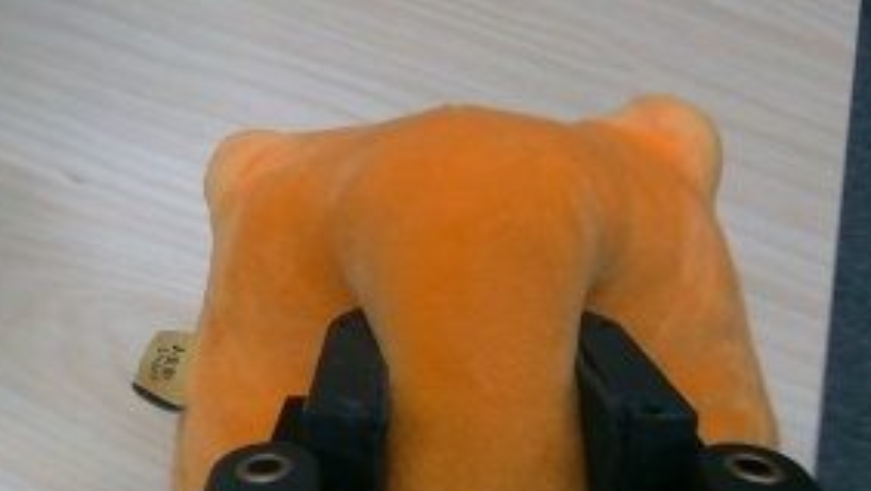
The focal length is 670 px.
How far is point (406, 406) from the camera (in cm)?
8.5
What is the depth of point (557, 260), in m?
0.091
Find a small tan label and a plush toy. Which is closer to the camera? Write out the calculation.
Small tan label: pixel (165, 369), depth ≈ 19.5 cm
Plush toy: pixel (483, 254), depth ≈ 9.0 cm
Compare the depths: 9.0 < 19.5
Closer to the camera: plush toy
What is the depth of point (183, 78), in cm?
24.2
